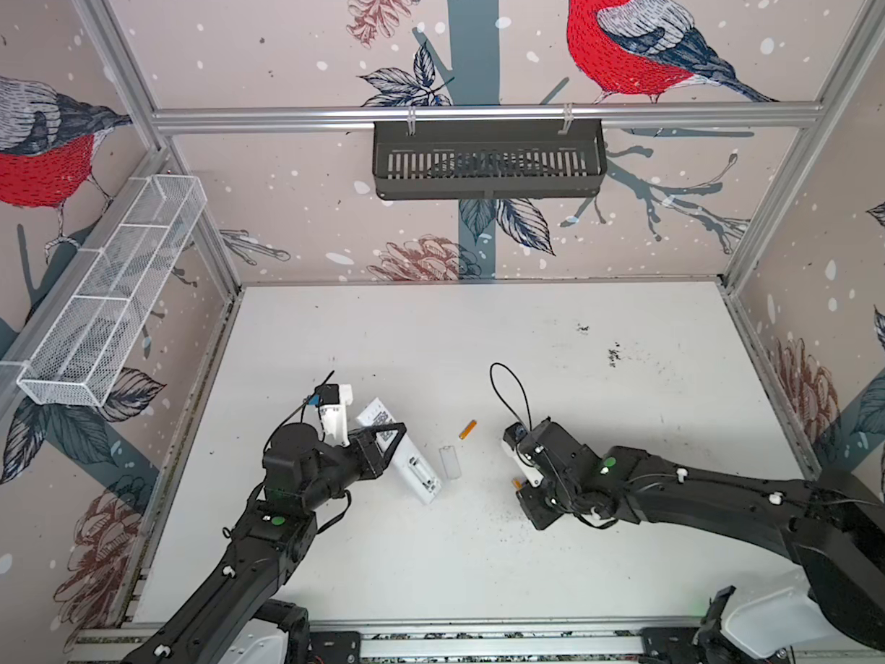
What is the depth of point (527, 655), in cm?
76.2
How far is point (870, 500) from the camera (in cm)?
46.1
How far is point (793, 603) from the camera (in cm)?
52.1
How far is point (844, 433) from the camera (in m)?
0.91
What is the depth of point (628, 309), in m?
1.20
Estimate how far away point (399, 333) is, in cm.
116.2
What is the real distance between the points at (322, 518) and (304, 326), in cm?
57.3
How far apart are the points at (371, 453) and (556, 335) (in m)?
0.57
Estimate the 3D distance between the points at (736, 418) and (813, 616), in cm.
55.4
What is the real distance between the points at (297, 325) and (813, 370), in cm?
105.7
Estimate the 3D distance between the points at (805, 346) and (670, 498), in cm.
65.9
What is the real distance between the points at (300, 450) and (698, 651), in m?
0.61
